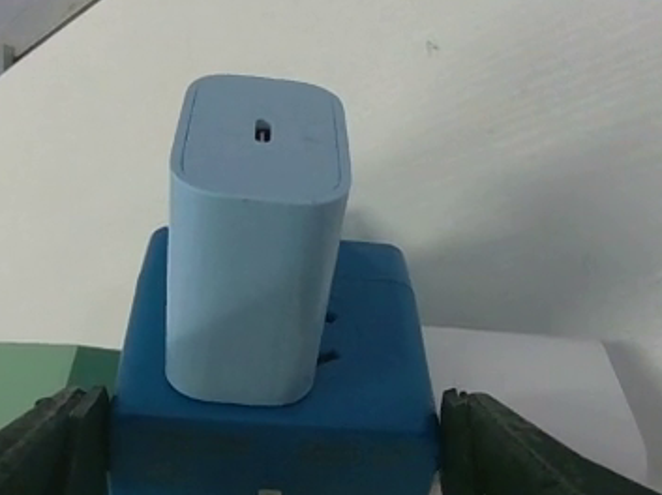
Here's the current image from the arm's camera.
(1) With a gradient filter shading the upper part of the frame, which of the blue cube socket or the light-blue plug receives heavier shading?
A) the blue cube socket B) the light-blue plug
Solution: B
(2) Picture a shutter sliding down over the image from the top. Which gets covered first: the blue cube socket or the light-blue plug?
A) the blue cube socket B) the light-blue plug
Solution: B
